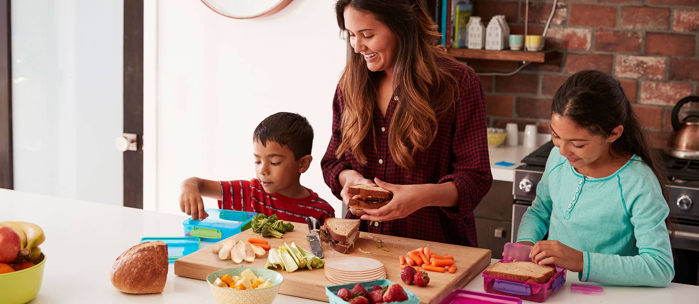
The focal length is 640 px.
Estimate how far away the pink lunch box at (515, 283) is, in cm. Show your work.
Endpoints: (484, 270), (562, 285)
Real size ≈ 17.4 cm
Size in pixels = sqrt((562 - 484)^2 + (285 - 270)^2) = 79 px
Depth = focal length * real size / size in pixels = 640 * 17.4 / 79 = 141.0 cm
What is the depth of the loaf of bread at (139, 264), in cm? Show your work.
Endpoints: (110, 269), (168, 269)
Real size ≈ 12.4 cm
Size in pixels = 168 - 110 = 58 px
Depth = focal length * real size / size in pixels = 640 * 12.4 / 58 = 136.8 cm
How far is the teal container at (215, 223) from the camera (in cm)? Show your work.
Endpoints: (183, 221), (250, 228)
Real size ≈ 18.5 cm
Size in pixels = sqrt((250 - 183)^2 + (228 - 221)^2) = 67 px
Depth = focal length * real size / size in pixels = 640 * 18.5 / 67 = 176.7 cm
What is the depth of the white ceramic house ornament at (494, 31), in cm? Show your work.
Endpoints: (496, 15), (494, 50)
Real size ≈ 17.1 cm
Size in pixels = sqrt((496 - 494)^2 + (50 - 15)^2) = 35 px
Depth = focal length * real size / size in pixels = 640 * 17.1 / 35 = 312.7 cm
